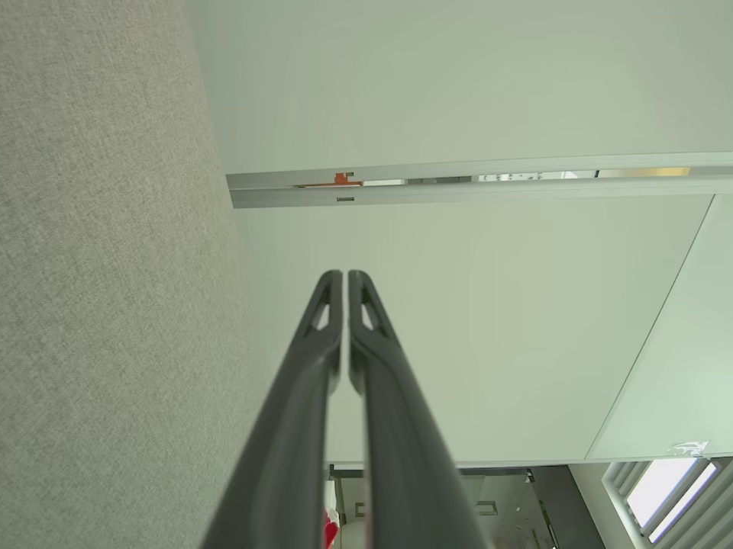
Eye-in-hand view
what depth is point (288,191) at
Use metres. approximately 0.739 m
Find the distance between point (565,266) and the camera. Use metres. approximately 0.839 m
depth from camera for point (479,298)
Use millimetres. approximately 884 mm
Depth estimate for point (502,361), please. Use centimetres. approximately 99.3 cm
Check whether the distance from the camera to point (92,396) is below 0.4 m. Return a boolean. true
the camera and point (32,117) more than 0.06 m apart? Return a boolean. true
